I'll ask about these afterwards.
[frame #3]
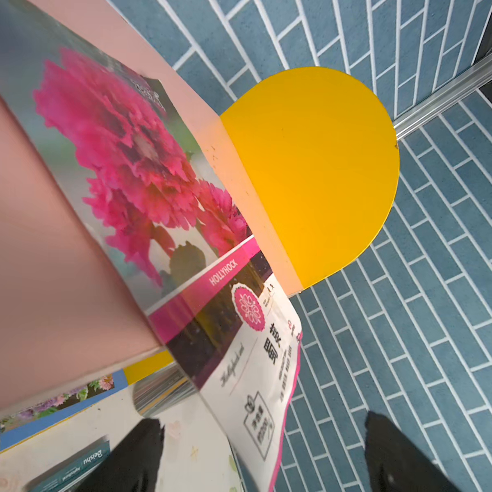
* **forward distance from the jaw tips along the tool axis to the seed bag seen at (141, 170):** 5.6 cm
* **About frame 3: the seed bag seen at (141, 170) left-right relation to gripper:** Left
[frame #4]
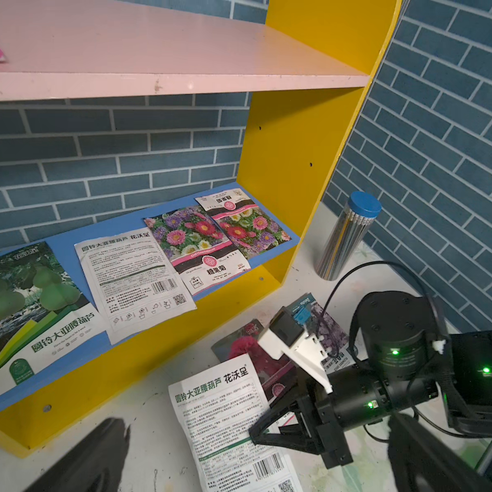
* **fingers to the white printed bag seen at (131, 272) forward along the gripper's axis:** 28.0 cm
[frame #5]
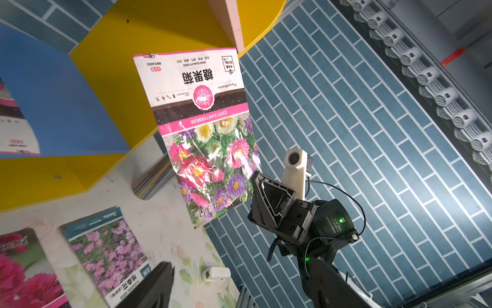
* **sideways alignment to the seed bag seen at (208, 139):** Left 3.8 cm
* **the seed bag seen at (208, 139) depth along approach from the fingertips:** 13.0 cm
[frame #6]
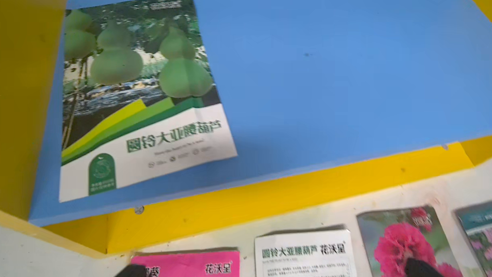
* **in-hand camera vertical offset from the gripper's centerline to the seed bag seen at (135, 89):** Up 0.8 cm
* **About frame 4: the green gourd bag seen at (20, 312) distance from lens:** 32.0 cm
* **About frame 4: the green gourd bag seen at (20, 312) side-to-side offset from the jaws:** Left 27.4 cm
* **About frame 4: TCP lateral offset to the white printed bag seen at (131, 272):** Left 17.5 cm
